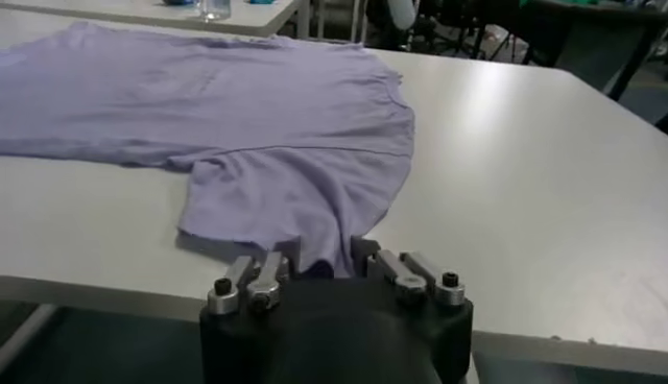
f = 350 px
<question>Tell me if the point at (527, 306) is beyond 30 centimetres from the camera.</question>
<answer>no</answer>
<question>Tell me if the point at (603, 295) is beyond 20 centimetres from the camera.</question>
<answer>yes</answer>
<question>Tell me if the point at (606, 321) is beyond 50 centimetres from the camera.</question>
<answer>no</answer>
<question>Tell me if the point at (615, 291) is beyond 10 centimetres from the camera.</question>
<answer>yes</answer>
<question>Tell me if the point at (520, 278) is beyond 10 centimetres from the camera.</question>
<answer>yes</answer>
<question>Give an estimate of the distance between the point at (615, 291) and the point at (527, 306).</question>
<answer>In the real scene, the point at (615, 291) and the point at (527, 306) are separated by 7.1 centimetres, point to point.</answer>
<question>Could you tell me how far apart the point at (606, 321) and the point at (520, 278) really are?</question>
<answer>The distance of the point at (606, 321) from the point at (520, 278) is about 5.5 centimetres.</answer>
